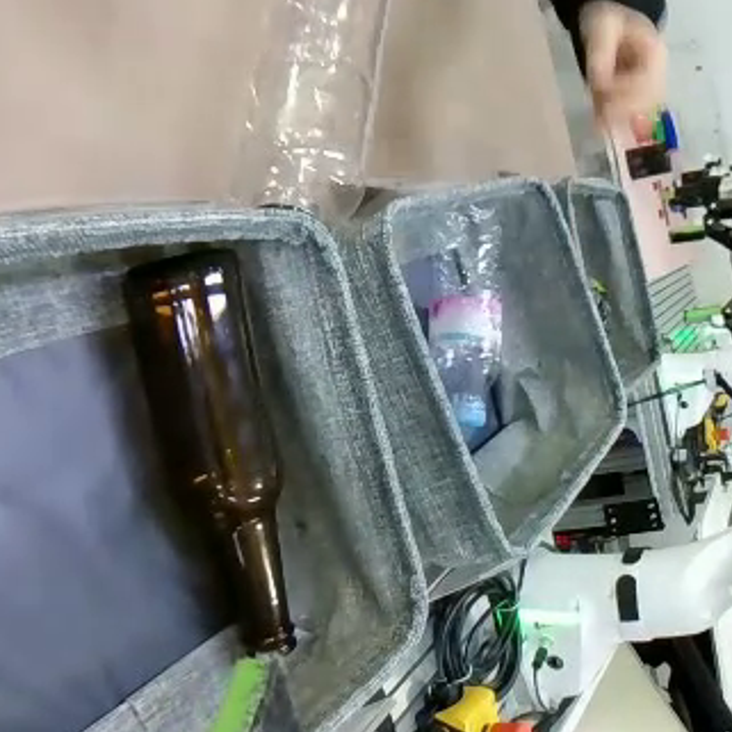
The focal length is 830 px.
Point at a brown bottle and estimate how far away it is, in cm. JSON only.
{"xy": [188, 299], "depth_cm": 34.4}
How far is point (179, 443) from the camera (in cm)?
35.8
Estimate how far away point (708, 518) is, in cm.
233.4
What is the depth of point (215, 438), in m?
0.357
